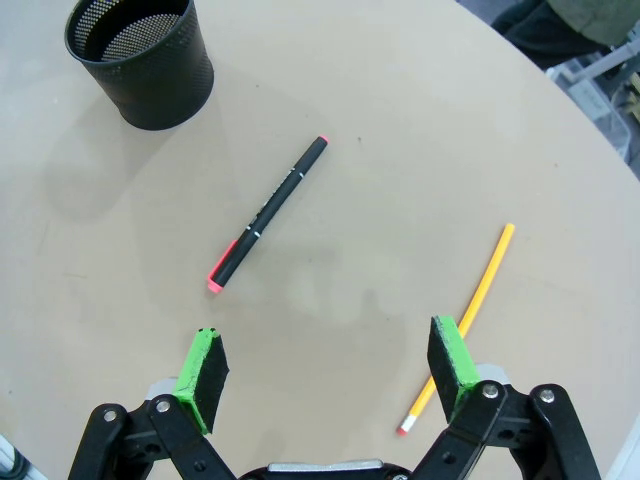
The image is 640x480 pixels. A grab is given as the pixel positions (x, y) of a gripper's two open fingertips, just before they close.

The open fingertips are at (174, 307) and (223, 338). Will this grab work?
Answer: No

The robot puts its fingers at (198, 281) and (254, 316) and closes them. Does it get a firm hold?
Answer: No

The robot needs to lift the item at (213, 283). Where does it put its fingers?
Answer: [[250, 198], [288, 226]]

